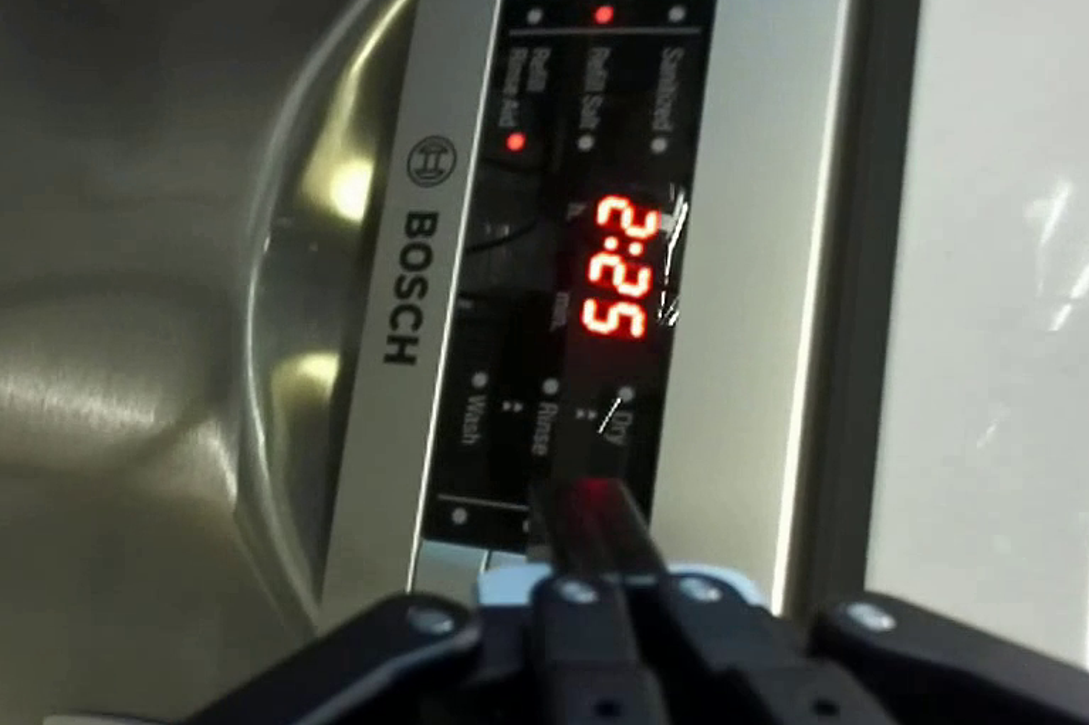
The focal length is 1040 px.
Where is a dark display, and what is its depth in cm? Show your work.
Location: (585, 173)
Edge pixels: (465, 252), (679, 281)
Size in the image = √((679 - 465)² + (281 - 252)²) = 216 px
True size ≈ 4.4 cm
Depth = focal length · true size / size in the image = 1040 · 4.4 / 216 = 21.2 cm
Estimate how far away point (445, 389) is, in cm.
21.8
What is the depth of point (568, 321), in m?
0.213
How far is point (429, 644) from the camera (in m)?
0.115
